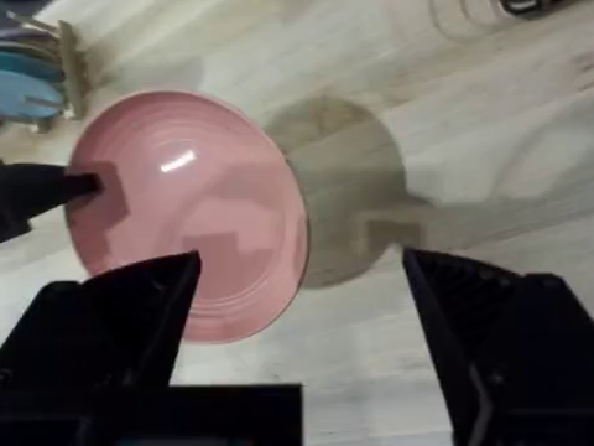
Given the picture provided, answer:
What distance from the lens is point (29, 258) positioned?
0.638m

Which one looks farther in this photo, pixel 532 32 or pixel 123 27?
pixel 123 27

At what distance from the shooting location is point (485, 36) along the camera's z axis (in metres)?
0.367

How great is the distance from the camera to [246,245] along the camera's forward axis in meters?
0.307

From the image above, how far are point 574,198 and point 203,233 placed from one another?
28.1cm

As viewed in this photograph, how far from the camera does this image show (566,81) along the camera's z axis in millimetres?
344

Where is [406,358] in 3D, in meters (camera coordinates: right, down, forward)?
(0.099, 0.123, 0.411)

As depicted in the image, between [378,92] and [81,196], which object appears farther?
[378,92]

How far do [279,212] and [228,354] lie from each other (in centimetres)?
26.2

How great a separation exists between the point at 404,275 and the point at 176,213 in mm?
208

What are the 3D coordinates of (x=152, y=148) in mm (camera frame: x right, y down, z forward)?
(-98, -51, 306)

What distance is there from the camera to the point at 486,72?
36.8 centimetres

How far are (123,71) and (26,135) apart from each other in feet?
0.650

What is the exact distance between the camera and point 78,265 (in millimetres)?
593

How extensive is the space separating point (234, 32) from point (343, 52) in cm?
12.7

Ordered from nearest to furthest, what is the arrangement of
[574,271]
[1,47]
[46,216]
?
[574,271] < [1,47] < [46,216]

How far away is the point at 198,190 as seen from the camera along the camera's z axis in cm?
31.5

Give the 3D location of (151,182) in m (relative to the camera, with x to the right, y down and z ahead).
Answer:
(-0.103, -0.028, 0.319)

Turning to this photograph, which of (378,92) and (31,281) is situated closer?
(378,92)

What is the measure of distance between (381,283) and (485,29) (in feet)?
0.760

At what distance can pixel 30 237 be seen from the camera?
634 millimetres

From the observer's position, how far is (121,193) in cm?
32.2

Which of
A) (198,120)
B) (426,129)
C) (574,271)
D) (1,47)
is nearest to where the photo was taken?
(198,120)
